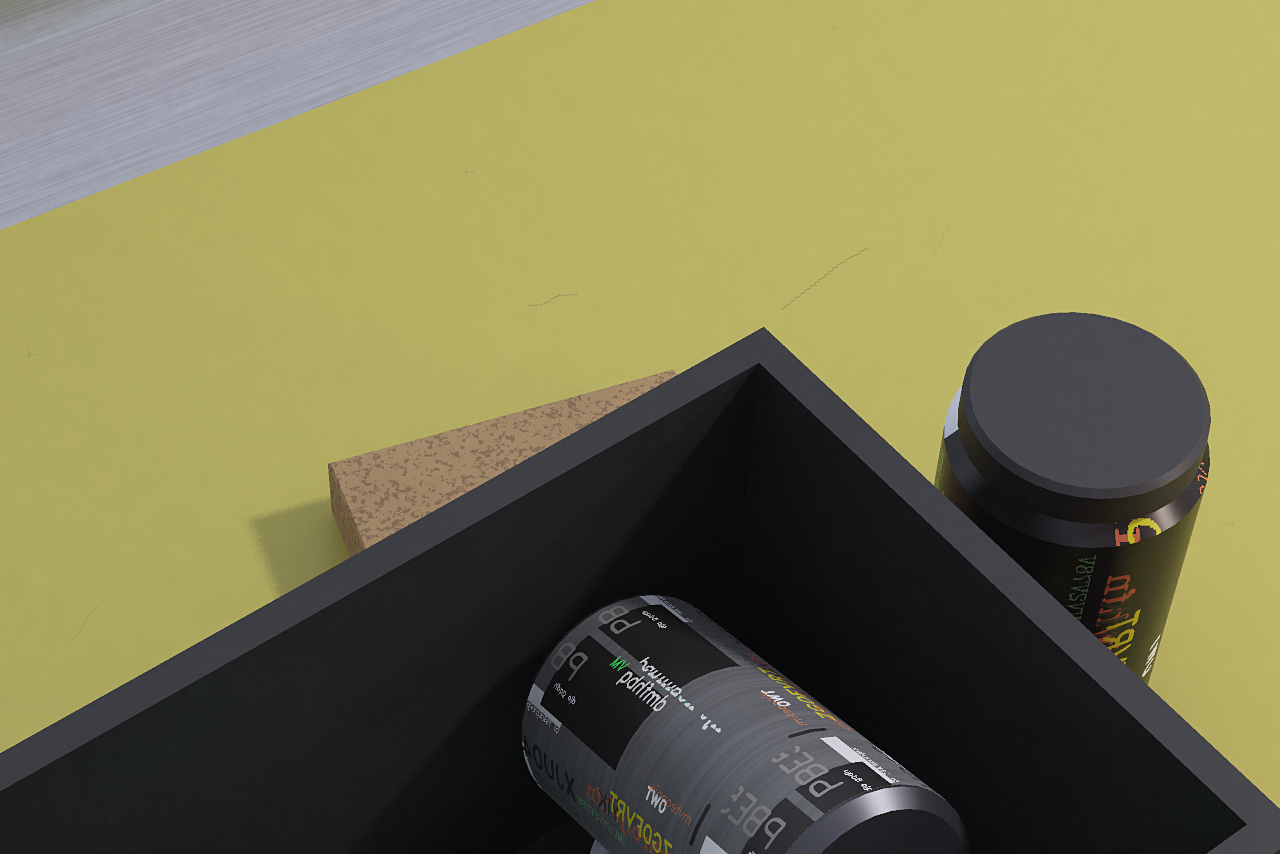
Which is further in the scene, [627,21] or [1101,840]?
[627,21]

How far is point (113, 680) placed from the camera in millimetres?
880

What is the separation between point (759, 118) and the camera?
3.476ft

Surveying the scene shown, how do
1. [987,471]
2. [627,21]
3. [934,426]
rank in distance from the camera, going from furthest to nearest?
1. [627,21]
2. [934,426]
3. [987,471]

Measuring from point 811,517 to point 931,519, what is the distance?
57 mm

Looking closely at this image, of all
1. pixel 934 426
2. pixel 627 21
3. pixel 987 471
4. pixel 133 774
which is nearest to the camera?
pixel 133 774

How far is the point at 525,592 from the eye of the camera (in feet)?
2.447

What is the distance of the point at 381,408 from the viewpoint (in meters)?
0.958

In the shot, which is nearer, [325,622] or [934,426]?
[325,622]

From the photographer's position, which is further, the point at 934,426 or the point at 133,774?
the point at 934,426

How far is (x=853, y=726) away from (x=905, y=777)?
0.114m

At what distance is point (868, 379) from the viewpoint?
974 mm

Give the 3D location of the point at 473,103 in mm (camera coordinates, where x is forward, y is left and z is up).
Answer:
(1060, 63, 123)

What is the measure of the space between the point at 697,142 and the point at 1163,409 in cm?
30.3

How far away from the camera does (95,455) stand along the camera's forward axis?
3.084ft

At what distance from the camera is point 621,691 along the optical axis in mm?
732

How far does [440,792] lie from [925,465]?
0.241 meters

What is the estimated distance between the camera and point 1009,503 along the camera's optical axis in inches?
31.11

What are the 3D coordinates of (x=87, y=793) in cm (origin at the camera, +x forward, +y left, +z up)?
(67.5, 13.3, -8.9)

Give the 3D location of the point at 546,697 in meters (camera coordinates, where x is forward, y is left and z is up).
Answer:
(0.750, 0.025, -0.073)

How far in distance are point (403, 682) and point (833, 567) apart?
123 mm

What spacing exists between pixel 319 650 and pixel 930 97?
45.5cm

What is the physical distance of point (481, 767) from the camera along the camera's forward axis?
79.2 centimetres
